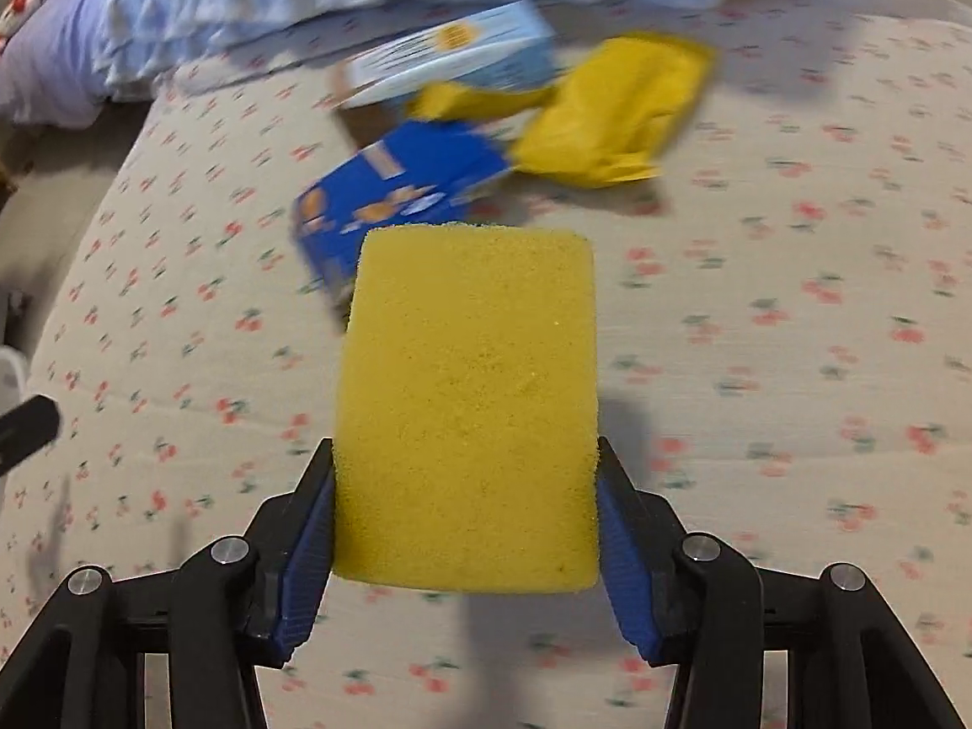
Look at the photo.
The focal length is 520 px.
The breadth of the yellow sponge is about 5.8 centimeters.
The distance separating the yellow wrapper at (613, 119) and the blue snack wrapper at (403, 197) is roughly 10.3 centimeters.
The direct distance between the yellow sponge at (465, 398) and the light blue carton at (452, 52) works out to 20.3 centimeters.
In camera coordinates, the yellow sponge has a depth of 11.2 centimeters.
